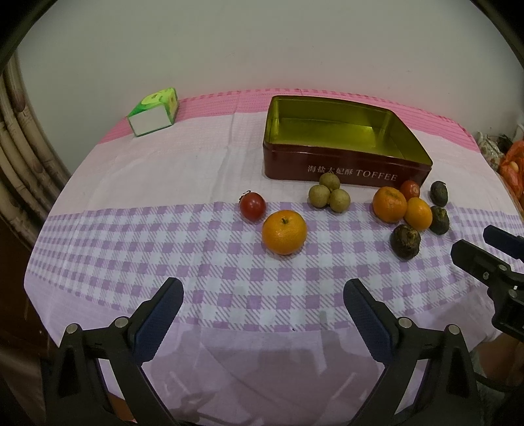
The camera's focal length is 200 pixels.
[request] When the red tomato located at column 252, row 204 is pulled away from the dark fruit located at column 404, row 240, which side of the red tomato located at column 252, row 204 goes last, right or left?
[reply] Right.
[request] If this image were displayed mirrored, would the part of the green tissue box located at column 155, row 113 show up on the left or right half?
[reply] Right.
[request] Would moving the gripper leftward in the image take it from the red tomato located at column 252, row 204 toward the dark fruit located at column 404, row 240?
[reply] No.
